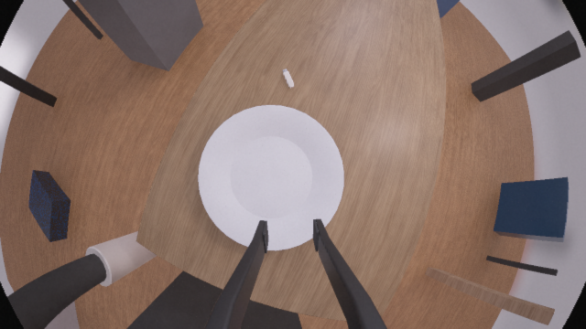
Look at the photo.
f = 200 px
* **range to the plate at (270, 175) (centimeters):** 30
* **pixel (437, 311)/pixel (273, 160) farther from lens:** pixel (437, 311)
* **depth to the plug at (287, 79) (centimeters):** 32
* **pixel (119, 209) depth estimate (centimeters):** 89
